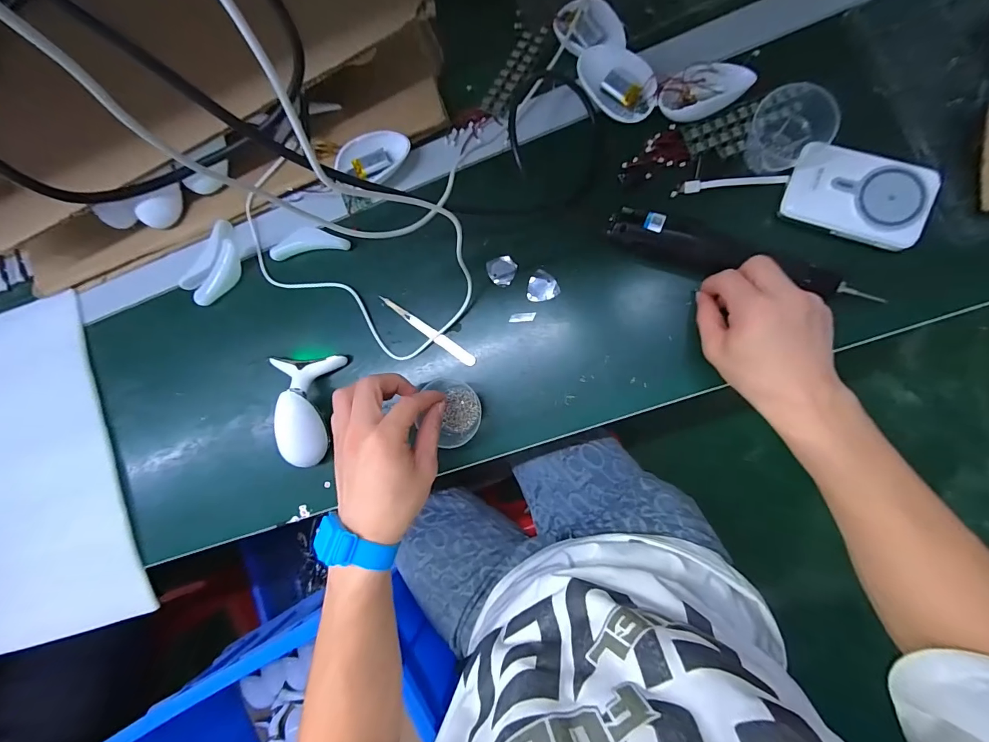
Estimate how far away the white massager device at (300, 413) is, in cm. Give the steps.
Endpoints: (308, 362), (308, 467)
True span: about 11.0 cm
Span in the image = 467 - 362 = 105 px
Focal length: about 420 px
Depth = focal length * true span / span in the image = 420 * 11.0 / 105 = 44.0 cm
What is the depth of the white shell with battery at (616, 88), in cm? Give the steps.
Endpoints: (579, 82), (657, 82)
True span: about 7.6 cm
Span in the image = 657 - 579 = 78 px
Depth = focal length * true span / span in the image = 420 * 7.6 / 78 = 40.9 cm
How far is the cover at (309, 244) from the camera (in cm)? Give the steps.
Endpoints: (269, 255), (350, 241)
True span: about 9.0 cm
Span in the image = sqrt((350 - 269)^2 + (255 - 241)^2) = 82 px
Depth = focal length * true span / span in the image = 420 * 9.0 / 82 = 46.1 cm
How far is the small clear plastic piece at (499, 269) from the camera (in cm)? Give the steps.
Endpoints: (503, 255), (503, 287)
True span: about 3.3 cm
Span in the image = 287 - 255 = 32 px
Depth = focal length * true span / span in the image = 420 * 3.3 / 32 = 43.3 cm
